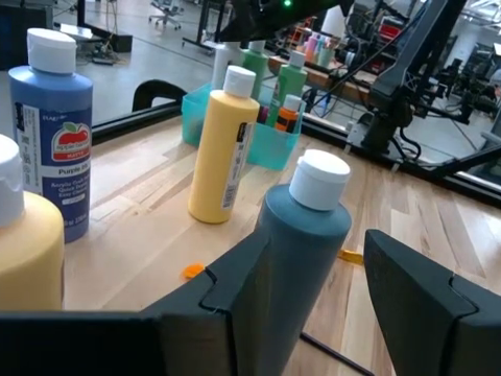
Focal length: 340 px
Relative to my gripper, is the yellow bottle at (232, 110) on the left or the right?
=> My answer: left.
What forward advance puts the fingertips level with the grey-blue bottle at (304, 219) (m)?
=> Roughly 0.056 m.
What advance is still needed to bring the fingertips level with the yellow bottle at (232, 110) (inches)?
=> 9.4 in or so.
